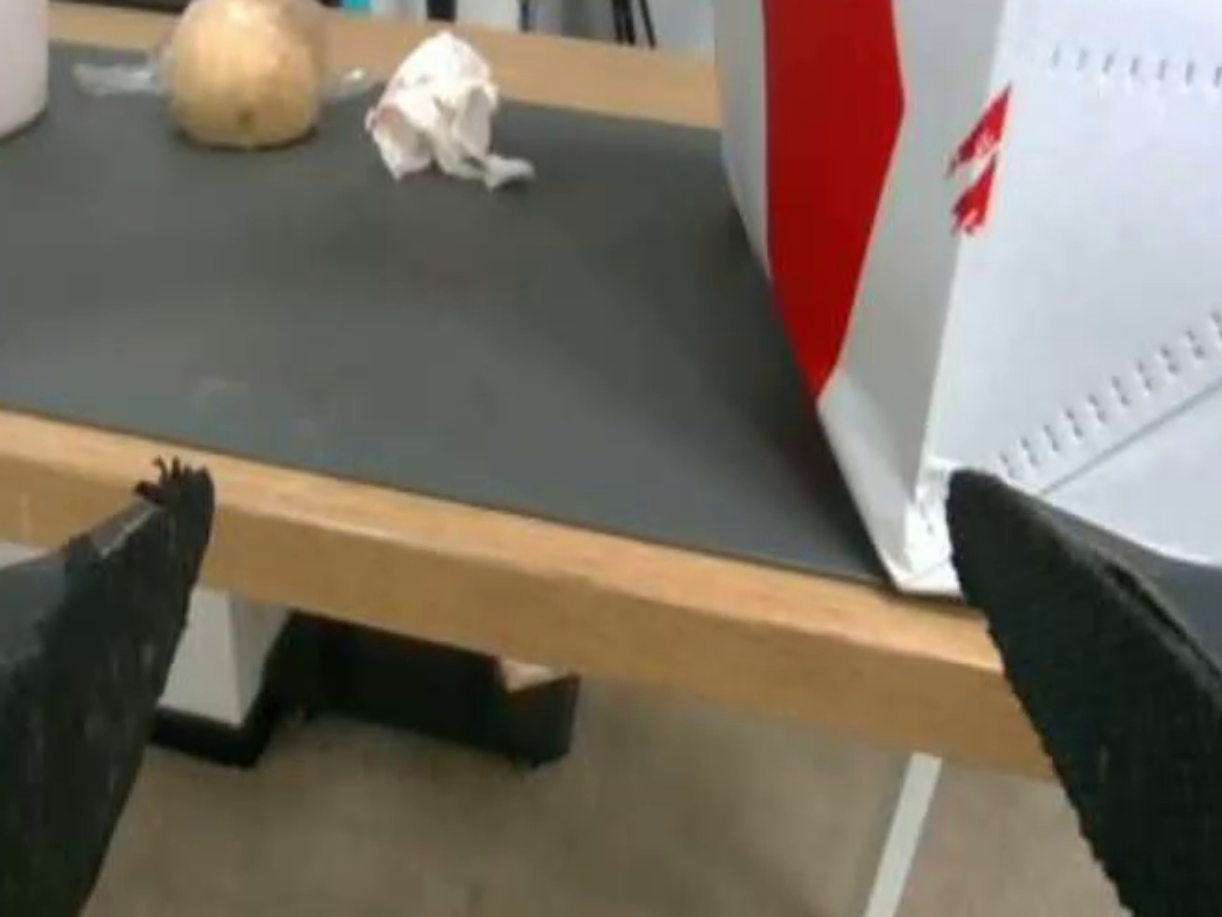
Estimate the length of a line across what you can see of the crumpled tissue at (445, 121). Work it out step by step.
Actual size ≈ 6.4 cm
Edge pixels: (376, 152), (498, 99)
Size in the image = sqrt((498 - 376)^2 + (152 - 99)^2) = 133 px
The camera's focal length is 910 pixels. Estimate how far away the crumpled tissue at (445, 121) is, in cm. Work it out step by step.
Depth = focal length * actual size / size in the image = 910 * 6.4 / 133 = 43.8 cm
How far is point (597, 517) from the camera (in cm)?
25.2
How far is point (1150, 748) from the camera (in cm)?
8.8
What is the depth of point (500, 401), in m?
0.30
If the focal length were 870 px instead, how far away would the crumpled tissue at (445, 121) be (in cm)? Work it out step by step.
Depth = focal length * actual size / size in the image = 870 * 6.4 / 133 = 41.9 cm
